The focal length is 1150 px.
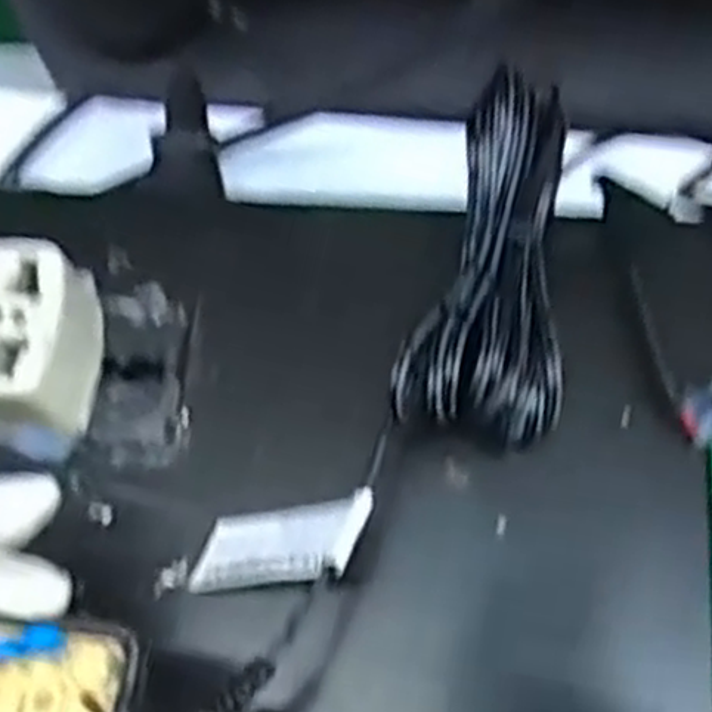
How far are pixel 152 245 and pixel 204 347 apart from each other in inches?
1.29

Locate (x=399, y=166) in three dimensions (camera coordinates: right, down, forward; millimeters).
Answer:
(14, -59, 355)

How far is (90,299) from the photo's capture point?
0.295m

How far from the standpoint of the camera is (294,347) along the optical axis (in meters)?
0.290

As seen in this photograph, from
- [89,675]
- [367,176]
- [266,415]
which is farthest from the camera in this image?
[367,176]

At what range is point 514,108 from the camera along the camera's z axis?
11.06 inches

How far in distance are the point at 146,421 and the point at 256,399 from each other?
27 mm

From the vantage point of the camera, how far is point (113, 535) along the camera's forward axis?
0.915 ft

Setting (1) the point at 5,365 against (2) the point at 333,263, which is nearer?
(1) the point at 5,365

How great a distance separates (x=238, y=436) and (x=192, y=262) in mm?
49

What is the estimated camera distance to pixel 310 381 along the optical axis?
0.287 meters

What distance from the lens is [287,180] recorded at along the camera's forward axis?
35.1 cm

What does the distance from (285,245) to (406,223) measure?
3.2 centimetres

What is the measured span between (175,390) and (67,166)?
12.1 centimetres

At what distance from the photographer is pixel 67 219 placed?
312mm

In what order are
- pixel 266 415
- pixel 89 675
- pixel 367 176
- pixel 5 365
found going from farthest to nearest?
pixel 367 176 → pixel 266 415 → pixel 5 365 → pixel 89 675

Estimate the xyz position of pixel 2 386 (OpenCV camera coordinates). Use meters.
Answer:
(-0.077, 0.007, 0.257)

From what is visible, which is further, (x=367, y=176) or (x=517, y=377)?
(x=367, y=176)

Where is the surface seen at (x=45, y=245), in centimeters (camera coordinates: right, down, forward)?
(-7.0, -2.5, 26.7)

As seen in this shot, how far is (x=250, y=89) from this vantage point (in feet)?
1.211

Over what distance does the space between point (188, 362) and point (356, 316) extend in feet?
0.143

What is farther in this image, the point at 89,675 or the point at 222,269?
the point at 222,269

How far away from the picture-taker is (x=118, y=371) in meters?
0.289
